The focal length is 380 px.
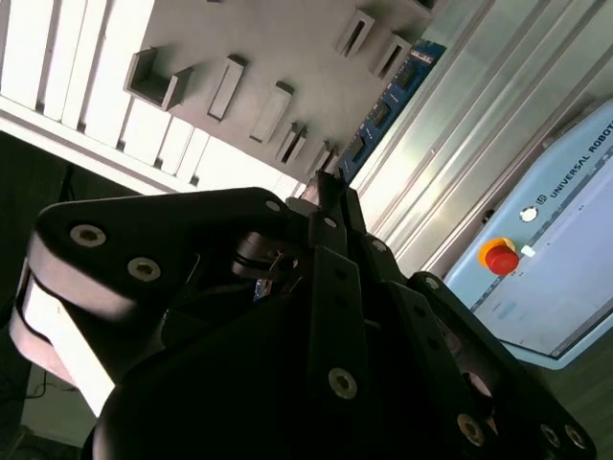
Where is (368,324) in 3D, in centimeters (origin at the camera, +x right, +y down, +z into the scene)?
(1.6, 2.5, 9.6)

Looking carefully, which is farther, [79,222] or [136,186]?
[136,186]

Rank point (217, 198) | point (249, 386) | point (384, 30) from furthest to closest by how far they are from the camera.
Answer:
1. point (384, 30)
2. point (217, 198)
3. point (249, 386)

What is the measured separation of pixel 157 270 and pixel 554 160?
0.37 m

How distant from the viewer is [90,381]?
0.07 meters

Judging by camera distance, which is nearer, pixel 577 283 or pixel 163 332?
pixel 163 332

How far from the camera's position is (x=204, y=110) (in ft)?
1.13

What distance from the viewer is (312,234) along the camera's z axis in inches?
4.48

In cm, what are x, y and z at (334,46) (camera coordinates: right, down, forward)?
(2.5, -15.4, 32.2)

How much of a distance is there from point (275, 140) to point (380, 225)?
0.15 meters

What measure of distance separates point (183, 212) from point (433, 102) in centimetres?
31.8

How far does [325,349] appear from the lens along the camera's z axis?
0.07m

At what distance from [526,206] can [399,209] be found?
0.12 m

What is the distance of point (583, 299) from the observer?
1.429ft

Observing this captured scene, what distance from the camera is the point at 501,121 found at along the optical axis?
1.179 feet

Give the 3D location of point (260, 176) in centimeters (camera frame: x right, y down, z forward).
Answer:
(-4.7, -5.2, 39.5)

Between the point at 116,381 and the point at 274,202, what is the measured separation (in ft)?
0.23

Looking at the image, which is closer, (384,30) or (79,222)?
(79,222)

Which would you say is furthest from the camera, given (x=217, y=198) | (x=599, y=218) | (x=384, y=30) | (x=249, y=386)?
(x=599, y=218)

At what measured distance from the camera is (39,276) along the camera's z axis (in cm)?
7.3

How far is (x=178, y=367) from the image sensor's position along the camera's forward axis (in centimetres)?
6.3

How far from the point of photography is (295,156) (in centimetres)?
35.2

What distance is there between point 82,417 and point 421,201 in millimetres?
2029
